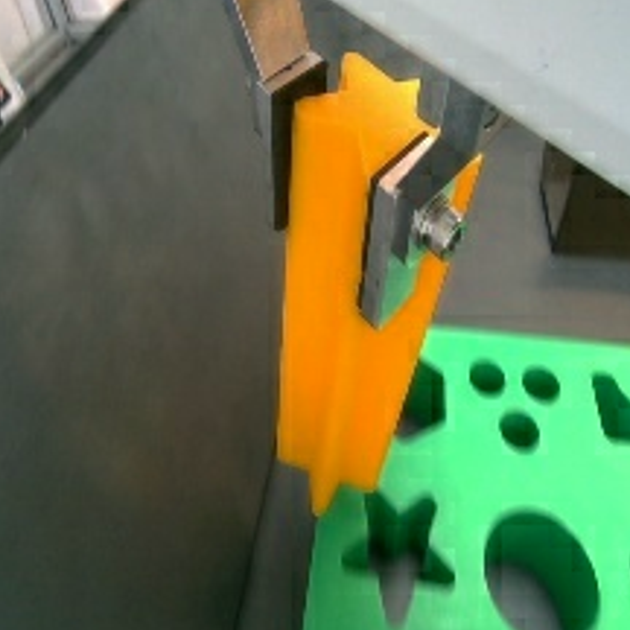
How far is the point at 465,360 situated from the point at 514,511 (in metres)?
0.079

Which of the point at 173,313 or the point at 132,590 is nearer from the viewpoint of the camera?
the point at 132,590

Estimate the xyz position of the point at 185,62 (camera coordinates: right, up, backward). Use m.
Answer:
(-0.104, 0.151, -0.369)

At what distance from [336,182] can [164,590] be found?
193mm

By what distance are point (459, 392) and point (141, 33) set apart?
0.299 m

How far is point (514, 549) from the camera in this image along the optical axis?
25.7cm

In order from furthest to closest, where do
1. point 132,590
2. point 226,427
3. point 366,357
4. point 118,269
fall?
point 226,427 > point 118,269 > point 132,590 > point 366,357

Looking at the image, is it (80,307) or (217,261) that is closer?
(80,307)

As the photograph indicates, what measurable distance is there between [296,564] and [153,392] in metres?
0.118

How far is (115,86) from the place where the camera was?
1.019 ft

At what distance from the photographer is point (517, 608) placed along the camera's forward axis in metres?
0.252

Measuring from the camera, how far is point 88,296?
253mm

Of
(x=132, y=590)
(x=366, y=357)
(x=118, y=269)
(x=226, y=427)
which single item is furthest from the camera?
(x=226, y=427)

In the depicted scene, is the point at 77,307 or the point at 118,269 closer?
the point at 77,307

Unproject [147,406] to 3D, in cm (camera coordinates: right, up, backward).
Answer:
(-9.6, -4.0, -25.8)

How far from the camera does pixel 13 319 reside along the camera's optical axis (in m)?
0.221

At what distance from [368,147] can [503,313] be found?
11.66 inches

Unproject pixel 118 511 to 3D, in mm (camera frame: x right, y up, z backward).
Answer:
(-101, -76, -229)

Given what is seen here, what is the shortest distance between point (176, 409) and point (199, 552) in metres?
0.064

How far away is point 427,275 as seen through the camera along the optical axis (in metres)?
0.146

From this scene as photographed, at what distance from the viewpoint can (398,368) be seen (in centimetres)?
16.7

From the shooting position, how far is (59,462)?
21.6 centimetres

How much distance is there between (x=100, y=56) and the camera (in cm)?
31.0
